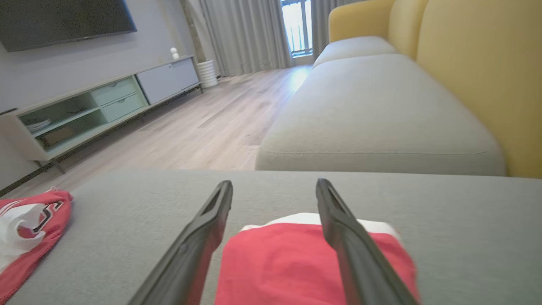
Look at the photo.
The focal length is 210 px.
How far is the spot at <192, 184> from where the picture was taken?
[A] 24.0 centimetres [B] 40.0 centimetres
B
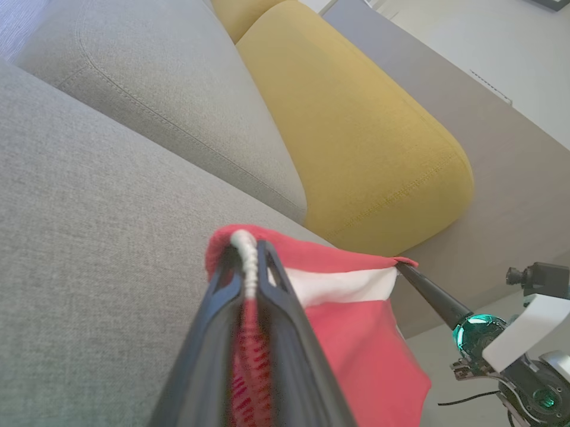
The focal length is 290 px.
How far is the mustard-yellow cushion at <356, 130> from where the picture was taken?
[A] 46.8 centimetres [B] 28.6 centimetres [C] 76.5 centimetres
C
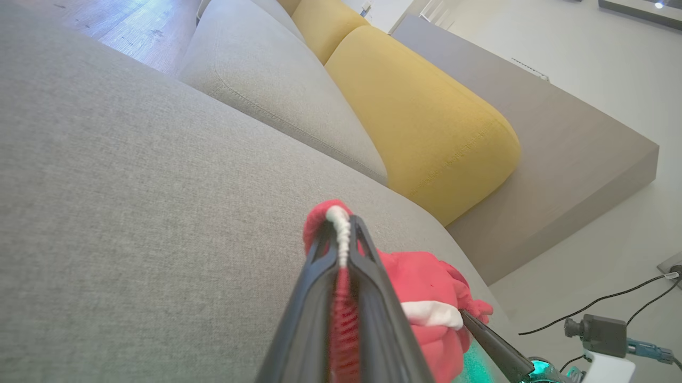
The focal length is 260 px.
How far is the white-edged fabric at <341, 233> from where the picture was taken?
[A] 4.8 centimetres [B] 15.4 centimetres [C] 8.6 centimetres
C
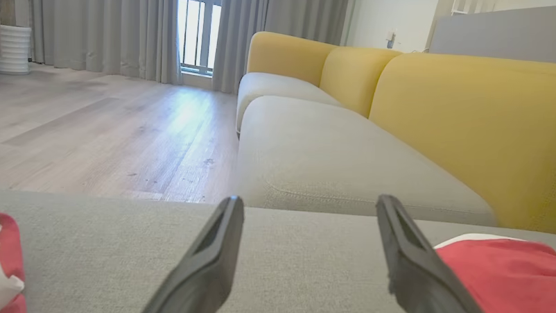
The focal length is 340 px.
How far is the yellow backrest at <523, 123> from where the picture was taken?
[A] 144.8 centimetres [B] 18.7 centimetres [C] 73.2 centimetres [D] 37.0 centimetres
C
